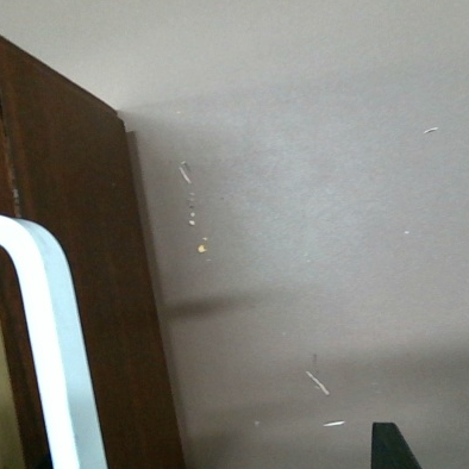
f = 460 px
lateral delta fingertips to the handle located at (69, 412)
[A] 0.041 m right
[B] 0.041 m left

[B] 0.041 m left

